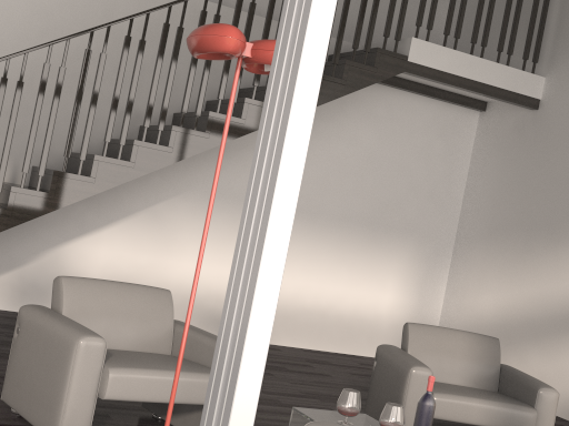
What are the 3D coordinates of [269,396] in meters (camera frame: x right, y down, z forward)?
(-0.10, 1.25, 6.75)

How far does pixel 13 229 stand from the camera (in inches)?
332

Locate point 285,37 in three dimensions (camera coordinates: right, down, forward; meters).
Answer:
(0.00, -0.38, 2.12)

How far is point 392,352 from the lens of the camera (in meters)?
6.05

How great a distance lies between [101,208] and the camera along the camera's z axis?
343 inches

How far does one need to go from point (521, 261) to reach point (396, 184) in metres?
1.52

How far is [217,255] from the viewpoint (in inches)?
360

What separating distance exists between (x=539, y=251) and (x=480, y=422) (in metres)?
3.59

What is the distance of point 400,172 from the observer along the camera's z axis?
9.83m

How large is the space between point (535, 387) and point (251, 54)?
3386 mm

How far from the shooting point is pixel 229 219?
9166mm

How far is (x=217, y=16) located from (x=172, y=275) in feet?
8.00

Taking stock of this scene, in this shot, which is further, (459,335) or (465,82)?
(465,82)

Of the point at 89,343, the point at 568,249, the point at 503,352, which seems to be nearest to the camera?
the point at 89,343

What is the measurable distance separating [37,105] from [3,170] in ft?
1.76

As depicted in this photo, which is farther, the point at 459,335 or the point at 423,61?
the point at 423,61

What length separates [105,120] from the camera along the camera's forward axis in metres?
8.65

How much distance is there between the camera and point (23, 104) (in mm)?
8388

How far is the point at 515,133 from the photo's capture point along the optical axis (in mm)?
9510

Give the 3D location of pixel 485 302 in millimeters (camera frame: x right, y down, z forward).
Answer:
(1950, 870, 9473)

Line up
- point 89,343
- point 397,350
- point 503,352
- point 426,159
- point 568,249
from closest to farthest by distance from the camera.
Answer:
point 89,343 → point 397,350 → point 568,249 → point 503,352 → point 426,159

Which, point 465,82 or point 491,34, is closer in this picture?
point 465,82

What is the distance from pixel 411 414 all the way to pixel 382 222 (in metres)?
4.35
